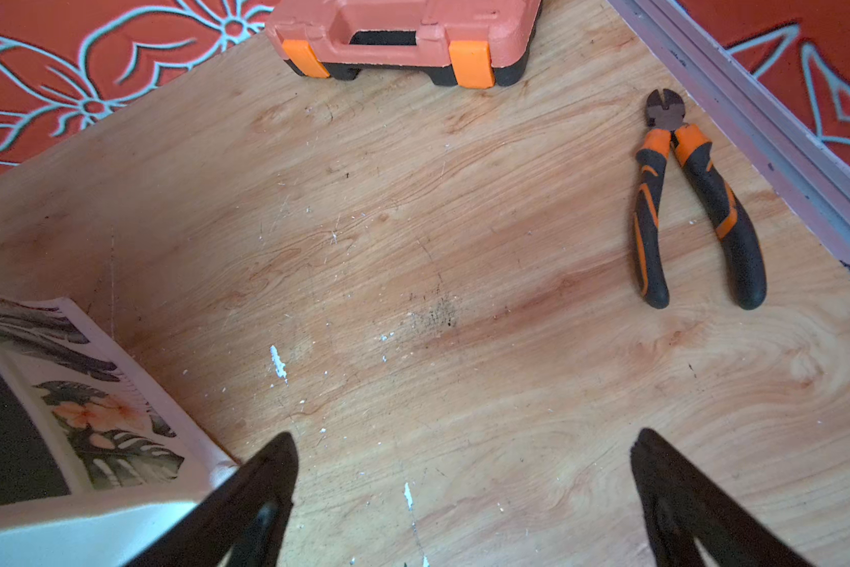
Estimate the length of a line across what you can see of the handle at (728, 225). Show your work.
Real size ~ 11.9 cm
Edge pixels: (686, 124), (761, 303)
Size in pixels = sqrt((761 - 686)**2 + (303 - 124)**2) = 194 px
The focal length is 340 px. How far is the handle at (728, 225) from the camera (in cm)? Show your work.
Distance = focal length * real size / size in pixels = 340 * 11.9 / 194 = 20.9 cm
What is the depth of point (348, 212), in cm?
31.0
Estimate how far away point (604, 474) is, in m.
0.20
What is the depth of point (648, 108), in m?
0.26
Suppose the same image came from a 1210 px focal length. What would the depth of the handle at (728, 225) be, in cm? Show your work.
Distance = focal length * real size / size in pixels = 1210 * 11.9 / 194 = 74.2 cm
